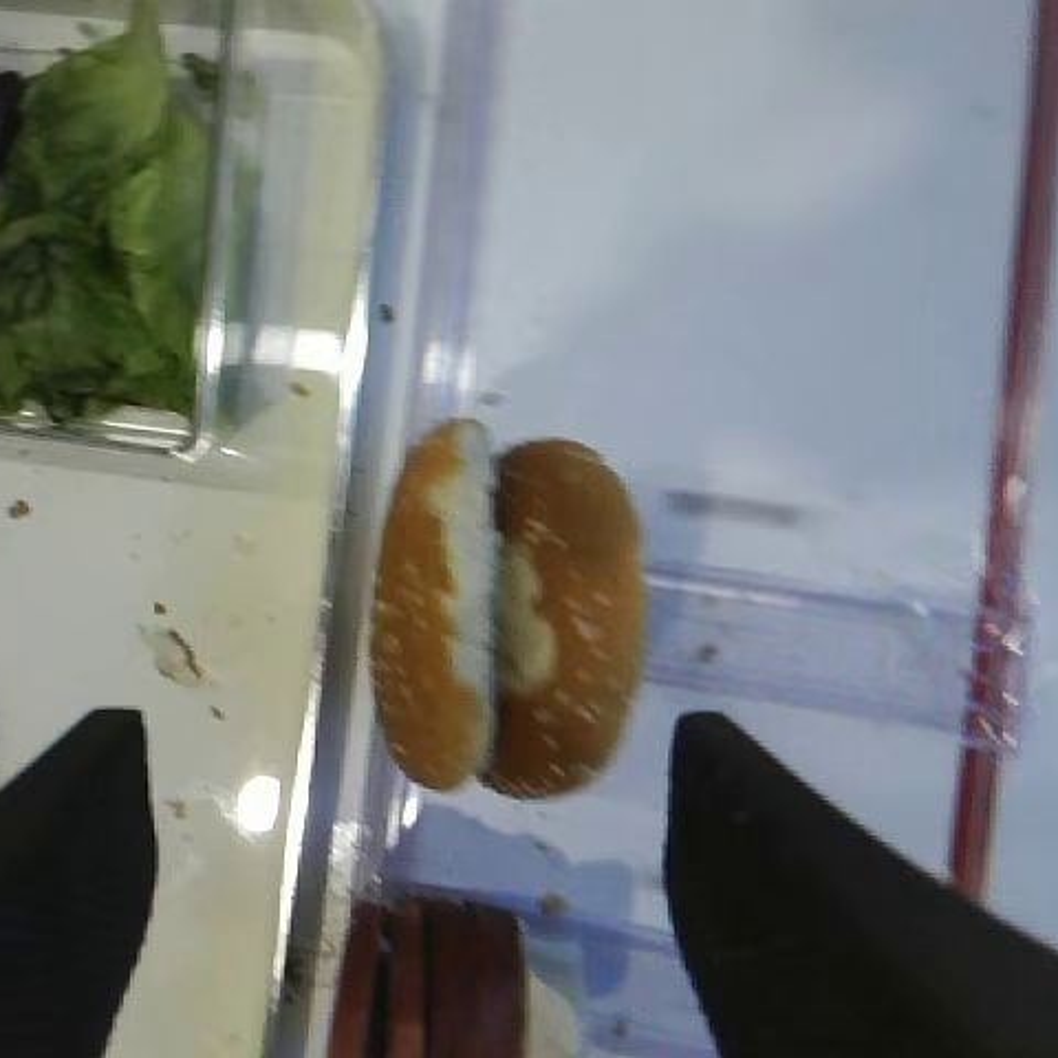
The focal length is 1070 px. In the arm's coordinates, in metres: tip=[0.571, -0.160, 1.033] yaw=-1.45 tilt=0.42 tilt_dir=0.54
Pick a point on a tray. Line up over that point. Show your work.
Tray: pixel (276, 799)
Spot straight below the gripper: (505, 645)
Error right in the image: about -0.078 m
Error up in the image: about -0.061 m
Image right, in the arm's axes = (cos(yaw), sin(yaw)) = (cos(-1.45), sin(-1.45)) = (0.121, -0.993)
Image up, in the arm's axes = (-sin(yaw), cos(yaw)) = (0.993, 0.121)
Move = error right * image right + error up * image up = -0.078 * (0.121, -0.993) + (-0.061) * (0.993, 0.121) = (-0.070, 0.070) m
New position = tip + move = (0.571, -0.160) + (-0.070, 0.070) = (0.501, -0.090) m
Length of the move = sqrt((-0.070)^2 + 0.070^2) = 0.099 m
Lined up to begin with (within 0.02 m)? 0.099 >= 0.02, so no
